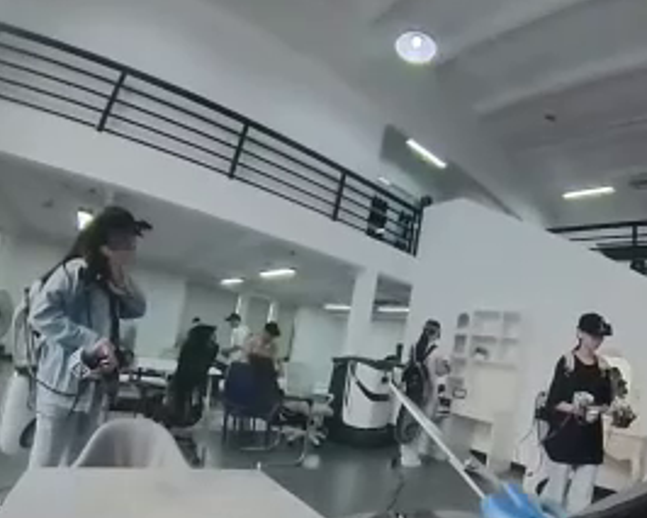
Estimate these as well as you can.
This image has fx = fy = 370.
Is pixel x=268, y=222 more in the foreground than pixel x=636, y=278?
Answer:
nope
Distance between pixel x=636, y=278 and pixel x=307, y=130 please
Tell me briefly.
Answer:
Measured point to point, pixel x=636, y=278 and pixel x=307, y=130 are 4.30 m apart.
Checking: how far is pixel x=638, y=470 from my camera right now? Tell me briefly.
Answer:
The estimated depth of pixel x=638, y=470 from the camera is 2.09 m.
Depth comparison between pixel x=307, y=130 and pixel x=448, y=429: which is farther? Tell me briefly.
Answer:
Of pixel x=307, y=130 and pixel x=448, y=429, the one farther from the camera is pixel x=307, y=130.
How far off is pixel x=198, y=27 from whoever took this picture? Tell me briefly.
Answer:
Measured from the camera, pixel x=198, y=27 is 4.26 m away.
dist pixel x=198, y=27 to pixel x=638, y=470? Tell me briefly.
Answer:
A straight line from pixel x=198, y=27 to pixel x=638, y=470 would be 6.63 m long.
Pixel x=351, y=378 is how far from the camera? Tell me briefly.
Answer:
Pixel x=351, y=378 is at a depth of 4.06 m.
